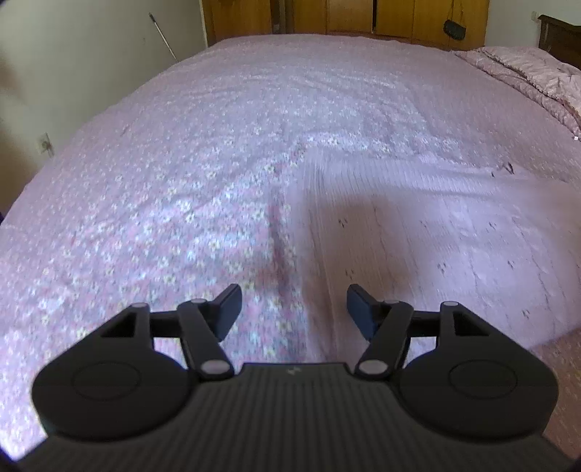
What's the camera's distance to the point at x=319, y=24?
The depth of the point at x=319, y=24 is 213.0 centimeters.
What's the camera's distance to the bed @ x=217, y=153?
The depth of the bed @ x=217, y=153 is 32.7 centimeters.
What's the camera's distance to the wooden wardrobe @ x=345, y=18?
The depth of the wooden wardrobe @ x=345, y=18 is 197.0 centimeters.
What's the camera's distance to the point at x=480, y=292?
The depth of the point at x=480, y=292 is 18.0 centimeters.
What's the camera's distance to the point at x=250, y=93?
The depth of the point at x=250, y=93 is 47.5 centimeters.
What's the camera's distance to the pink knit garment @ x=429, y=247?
The depth of the pink knit garment @ x=429, y=247 is 21.5 centimeters.
